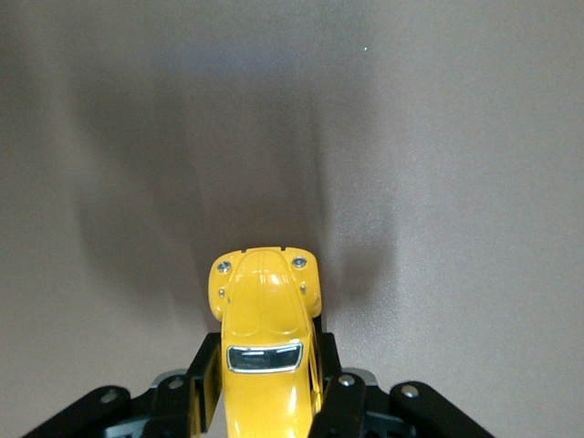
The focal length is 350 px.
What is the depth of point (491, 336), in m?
0.159
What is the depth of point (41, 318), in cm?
16.7
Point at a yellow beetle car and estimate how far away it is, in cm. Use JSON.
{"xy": [265, 289], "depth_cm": 13.0}
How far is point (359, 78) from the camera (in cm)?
14.3
